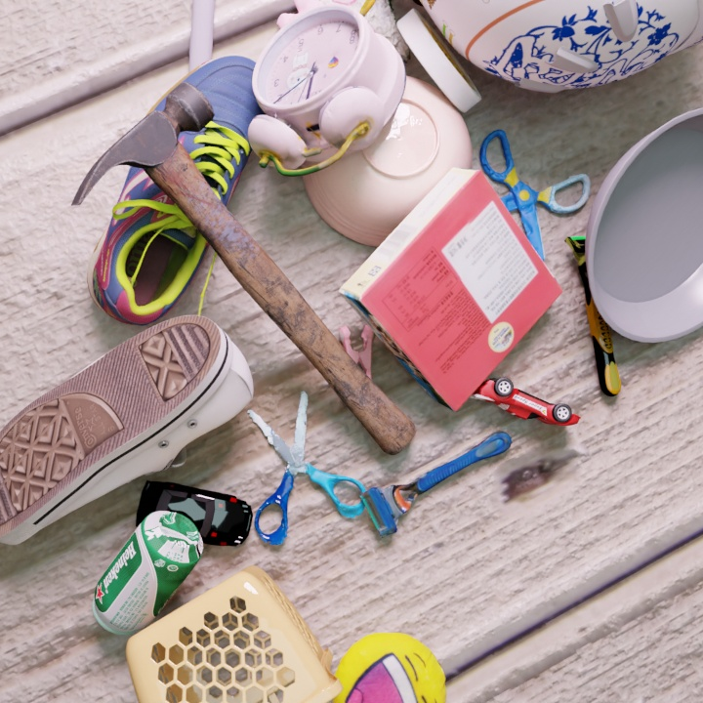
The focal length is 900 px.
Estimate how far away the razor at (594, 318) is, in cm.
78.9
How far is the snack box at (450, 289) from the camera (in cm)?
73.3
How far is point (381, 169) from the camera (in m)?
0.711
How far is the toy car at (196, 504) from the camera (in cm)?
72.1
